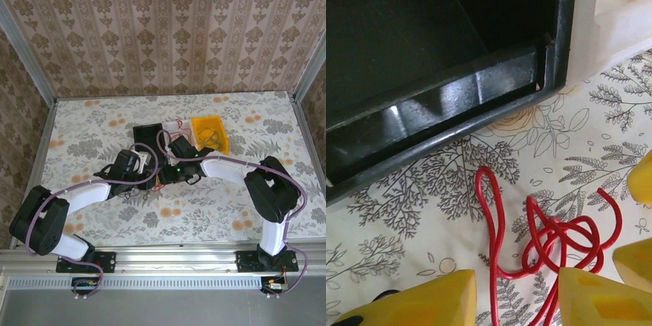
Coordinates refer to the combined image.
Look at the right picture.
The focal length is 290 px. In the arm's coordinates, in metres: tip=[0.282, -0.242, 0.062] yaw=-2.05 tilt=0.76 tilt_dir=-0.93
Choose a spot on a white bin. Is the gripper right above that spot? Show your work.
White bin: pixel (628, 29)
Where the gripper would land: (478, 270)
Offset right in the picture ≈ 0.064 m
Offset up in the picture ≈ 0.115 m
Picture right, in the arm's axes = (cos(yaw), sin(yaw)) = (cos(-2.05), sin(-2.05)) = (-0.461, -0.887)
Picture up, in the arm's axes = (-sin(yaw), cos(yaw)) = (0.887, -0.461)
Move = offset right × picture right + offset up × picture up = 0.064 × (-0.461, -0.887) + 0.115 × (0.887, -0.461) = (0.073, -0.110) m
New position = tip + move = (0.282, -0.242) + (0.073, -0.110) = (0.355, -0.352) m
Distance to move = √(0.073² + (-0.110)²) = 0.132 m
Lined up (within 0.02 m)? 0.132 ≥ 0.02, so no
